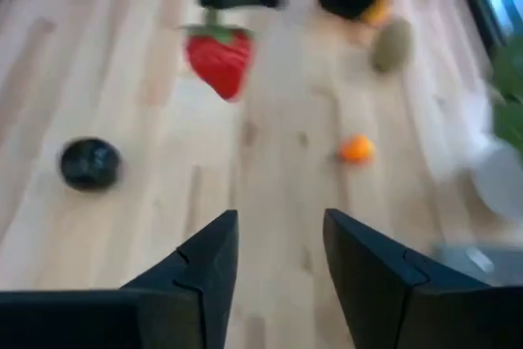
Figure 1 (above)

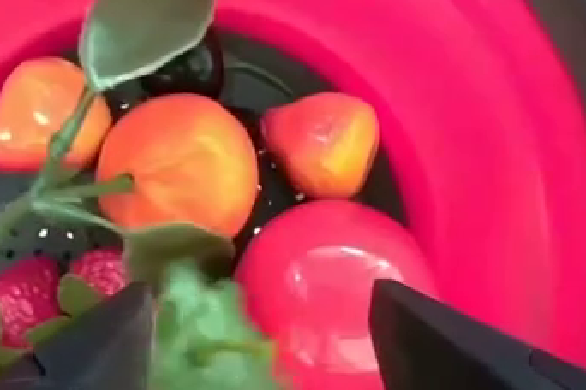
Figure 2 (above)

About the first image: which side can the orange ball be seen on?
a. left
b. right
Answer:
b. right
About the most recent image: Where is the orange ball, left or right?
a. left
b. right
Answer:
a. left
